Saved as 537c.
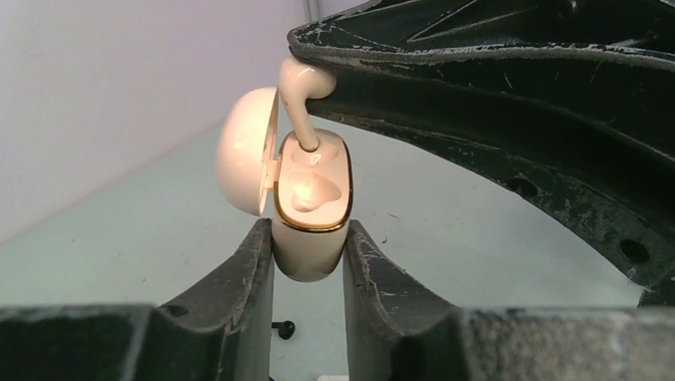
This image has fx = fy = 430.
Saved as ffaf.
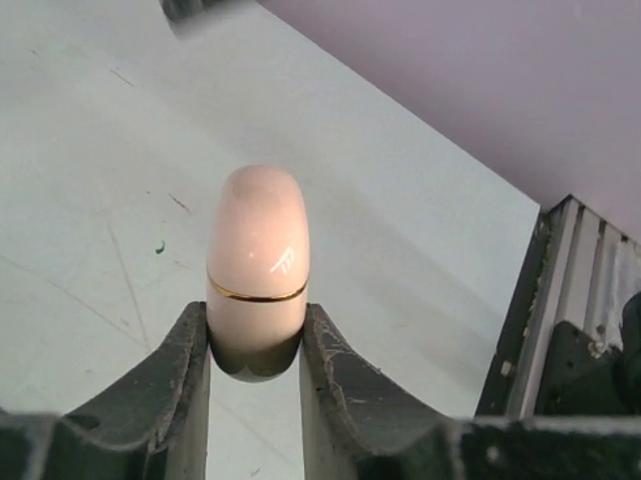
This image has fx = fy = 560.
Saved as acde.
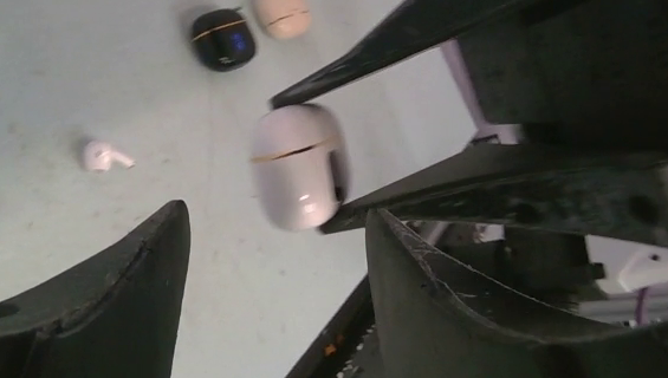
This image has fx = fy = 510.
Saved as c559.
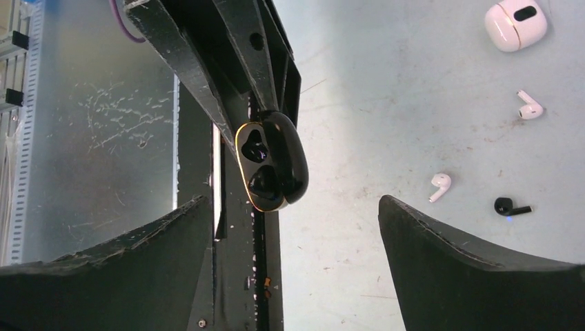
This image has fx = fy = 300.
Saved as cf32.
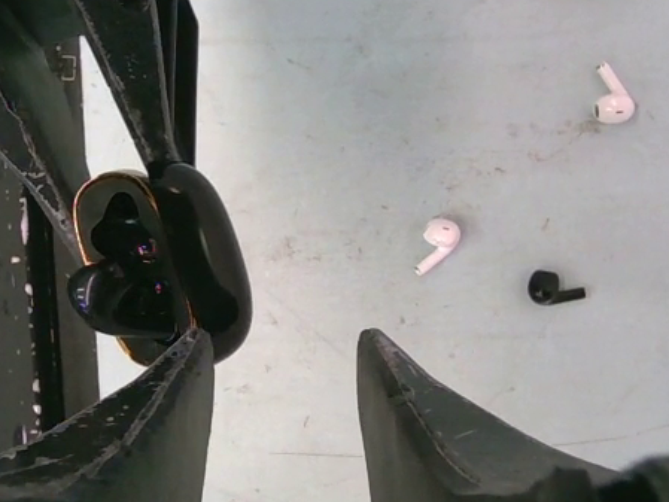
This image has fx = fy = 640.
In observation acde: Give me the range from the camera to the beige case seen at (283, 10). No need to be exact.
The depth is 41 centimeters.
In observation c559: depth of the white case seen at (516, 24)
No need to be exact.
The depth is 29 centimeters.
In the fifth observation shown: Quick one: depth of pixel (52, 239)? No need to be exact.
It's roughly 34 centimeters from the lens.
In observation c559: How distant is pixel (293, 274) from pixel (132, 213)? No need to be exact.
They're about 27 centimeters apart.
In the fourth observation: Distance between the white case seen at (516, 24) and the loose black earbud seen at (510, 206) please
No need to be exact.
Best guess: 18 centimeters.
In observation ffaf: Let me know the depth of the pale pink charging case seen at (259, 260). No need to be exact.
I'd estimate 11 centimeters.
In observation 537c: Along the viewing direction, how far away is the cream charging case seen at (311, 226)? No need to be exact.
Its depth is about 12 centimeters.
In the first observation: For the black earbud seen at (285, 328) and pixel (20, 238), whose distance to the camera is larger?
Pixel (20, 238) is further away.
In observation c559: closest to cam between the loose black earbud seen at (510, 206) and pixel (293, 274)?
It looks like the loose black earbud seen at (510, 206) is nearer.
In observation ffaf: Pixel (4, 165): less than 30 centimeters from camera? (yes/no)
No
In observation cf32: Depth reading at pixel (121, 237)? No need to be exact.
The camera is 16 centimeters from pixel (121, 237).
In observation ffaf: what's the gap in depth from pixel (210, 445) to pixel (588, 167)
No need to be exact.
That's about 34 centimeters.
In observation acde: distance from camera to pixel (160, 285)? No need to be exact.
Its depth is about 12 centimeters.
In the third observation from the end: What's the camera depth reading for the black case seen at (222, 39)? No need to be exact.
Its depth is about 35 centimeters.
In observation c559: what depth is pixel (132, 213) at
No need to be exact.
I'd say 45 centimeters.
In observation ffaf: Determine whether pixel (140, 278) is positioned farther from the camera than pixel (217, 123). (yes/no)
No
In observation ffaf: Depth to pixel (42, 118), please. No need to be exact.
41 centimeters from the camera.
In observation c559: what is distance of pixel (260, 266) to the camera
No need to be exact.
37 centimeters or so.
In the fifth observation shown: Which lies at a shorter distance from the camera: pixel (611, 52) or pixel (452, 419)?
pixel (452, 419)
